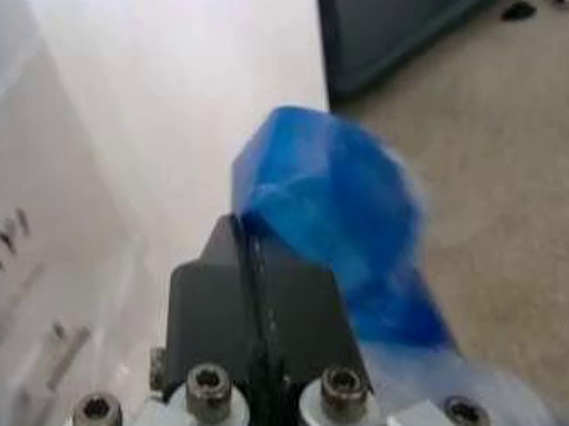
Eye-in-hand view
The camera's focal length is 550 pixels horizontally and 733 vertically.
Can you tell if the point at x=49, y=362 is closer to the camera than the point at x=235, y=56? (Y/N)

Y.

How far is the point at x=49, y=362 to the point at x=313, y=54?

Approximately 14.4 in.

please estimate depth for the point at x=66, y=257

Approximately 12.8 in.

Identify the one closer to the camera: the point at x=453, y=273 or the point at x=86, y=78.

The point at x=86, y=78.

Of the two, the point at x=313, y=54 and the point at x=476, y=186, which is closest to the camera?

The point at x=313, y=54.

